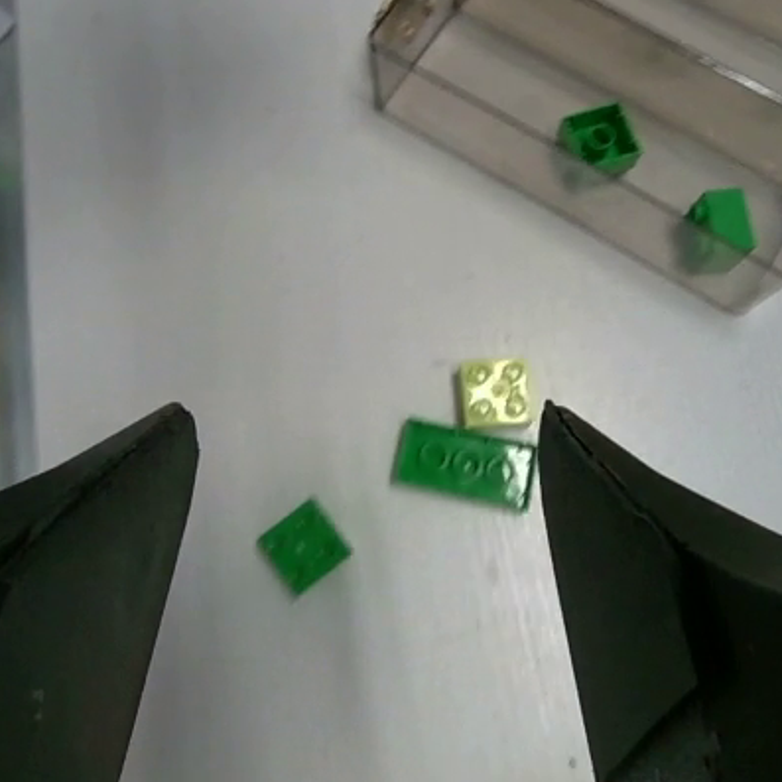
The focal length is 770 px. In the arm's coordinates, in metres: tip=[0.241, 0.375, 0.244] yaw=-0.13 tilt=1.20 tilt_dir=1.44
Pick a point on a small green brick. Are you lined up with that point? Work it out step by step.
Small green brick: pixel (304, 544)
Spot straight below the gripper: (382, 522)
Gap right in the picture ≈ -0.035 m
Gap up in the picture ≈ -0.012 m
Picture right, in the arm's axes = (cos(yaw), sin(yaw)) = (cos(-0.13), sin(-0.13)) = (0.992, -0.130)
Picture up, in the arm's axes = (-sin(yaw), cos(yaw)) = (0.130, 0.992)
Move = gap right × picture right + gap up × picture up = -0.035 × (0.992, -0.130) + (-0.012) × (0.130, 0.992) = (-0.036, -0.007) m
New position = tip + move = (0.241, 0.375) + (-0.036, -0.007) = (0.205, 0.368) m
Length of the move = √((-0.036)² + (-0.007)²) = 0.037 m
Lined up (within 0.02 m)? 0.037 ≥ 0.02, so no
